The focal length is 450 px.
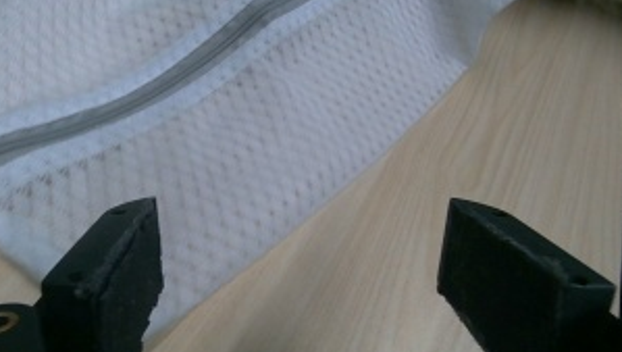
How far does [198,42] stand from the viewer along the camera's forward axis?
0.668 feet

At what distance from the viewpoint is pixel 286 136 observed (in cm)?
18.9

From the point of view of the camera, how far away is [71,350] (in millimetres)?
64

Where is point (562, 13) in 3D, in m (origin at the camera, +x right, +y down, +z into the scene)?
(0.168, -0.109, 0.329)

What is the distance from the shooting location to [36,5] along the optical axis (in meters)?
0.19

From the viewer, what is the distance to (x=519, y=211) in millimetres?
202

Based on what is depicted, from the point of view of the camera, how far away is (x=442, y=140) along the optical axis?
0.708ft

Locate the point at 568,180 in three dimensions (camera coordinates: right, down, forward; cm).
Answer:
(11.9, 0.2, 22.4)

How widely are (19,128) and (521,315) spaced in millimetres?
162

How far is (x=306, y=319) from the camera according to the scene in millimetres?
144

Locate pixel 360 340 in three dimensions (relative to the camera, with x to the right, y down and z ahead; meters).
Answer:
(0.016, 0.053, 0.145)

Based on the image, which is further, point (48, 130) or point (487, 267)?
point (48, 130)

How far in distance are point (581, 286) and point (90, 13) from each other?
0.21 m

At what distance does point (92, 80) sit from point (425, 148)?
5.71 inches

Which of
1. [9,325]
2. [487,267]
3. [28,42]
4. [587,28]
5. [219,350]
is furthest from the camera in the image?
[587,28]

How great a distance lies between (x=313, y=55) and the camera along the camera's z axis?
8.90 inches

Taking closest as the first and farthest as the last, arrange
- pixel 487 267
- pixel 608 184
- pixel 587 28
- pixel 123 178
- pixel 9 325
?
pixel 9 325 → pixel 487 267 → pixel 123 178 → pixel 608 184 → pixel 587 28

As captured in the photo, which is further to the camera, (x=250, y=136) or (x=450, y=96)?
(x=450, y=96)

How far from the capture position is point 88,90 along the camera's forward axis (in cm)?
17.0

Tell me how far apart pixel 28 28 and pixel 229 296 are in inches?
5.66

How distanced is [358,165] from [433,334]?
0.236 feet

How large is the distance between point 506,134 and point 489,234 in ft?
0.52

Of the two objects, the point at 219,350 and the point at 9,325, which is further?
the point at 219,350
